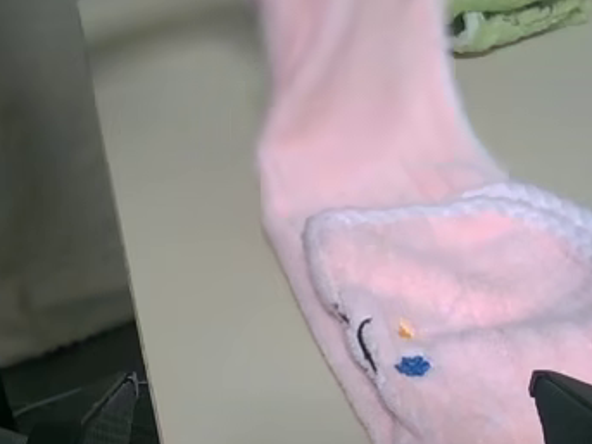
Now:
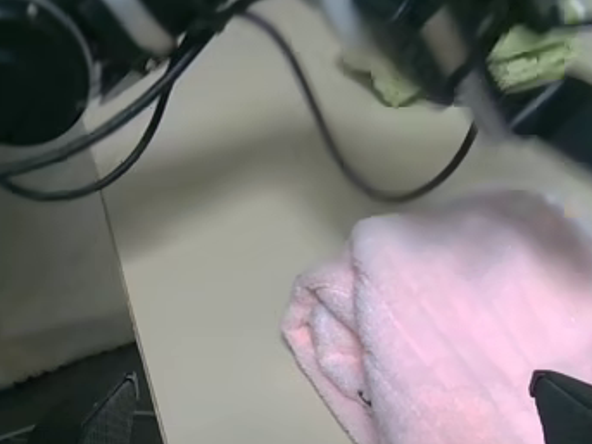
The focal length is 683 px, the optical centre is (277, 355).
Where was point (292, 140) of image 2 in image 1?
hidden
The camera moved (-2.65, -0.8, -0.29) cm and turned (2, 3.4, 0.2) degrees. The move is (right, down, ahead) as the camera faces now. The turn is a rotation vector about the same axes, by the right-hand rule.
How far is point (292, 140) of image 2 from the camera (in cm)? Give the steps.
Match in image 1: hidden, so can't triangulate
Estimated depth ≈ 45.1 cm
